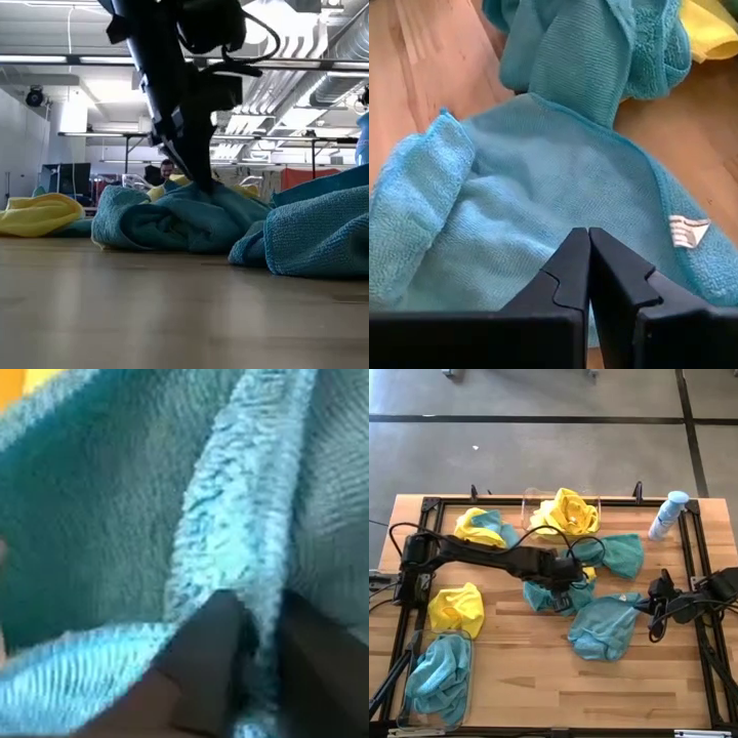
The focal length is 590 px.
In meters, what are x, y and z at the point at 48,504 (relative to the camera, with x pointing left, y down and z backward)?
(0.029, -0.011, -0.129)

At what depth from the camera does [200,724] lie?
6.1 centimetres

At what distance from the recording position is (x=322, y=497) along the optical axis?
107 millimetres

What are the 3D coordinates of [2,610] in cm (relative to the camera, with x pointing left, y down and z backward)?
(4.0, 1.3, -13.4)

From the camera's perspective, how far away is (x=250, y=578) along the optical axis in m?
0.102

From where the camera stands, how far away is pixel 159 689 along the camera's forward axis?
0.226ft

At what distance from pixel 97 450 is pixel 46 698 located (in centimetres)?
5.2

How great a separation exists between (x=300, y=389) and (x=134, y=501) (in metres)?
0.042

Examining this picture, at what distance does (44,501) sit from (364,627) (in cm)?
7.1

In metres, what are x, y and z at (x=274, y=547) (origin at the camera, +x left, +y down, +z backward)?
(-0.016, -0.001, -0.101)

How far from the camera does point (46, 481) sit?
128mm

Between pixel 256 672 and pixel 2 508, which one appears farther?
pixel 2 508

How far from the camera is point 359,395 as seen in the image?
0.383ft

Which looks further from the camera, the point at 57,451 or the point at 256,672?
the point at 57,451

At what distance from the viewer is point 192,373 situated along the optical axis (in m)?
0.123

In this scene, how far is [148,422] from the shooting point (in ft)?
0.412

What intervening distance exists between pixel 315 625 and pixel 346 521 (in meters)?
0.028

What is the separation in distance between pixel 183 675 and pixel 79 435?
0.231ft

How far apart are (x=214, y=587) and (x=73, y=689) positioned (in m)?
0.034

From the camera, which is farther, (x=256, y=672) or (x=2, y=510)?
(x=2, y=510)

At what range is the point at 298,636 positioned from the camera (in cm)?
8.4
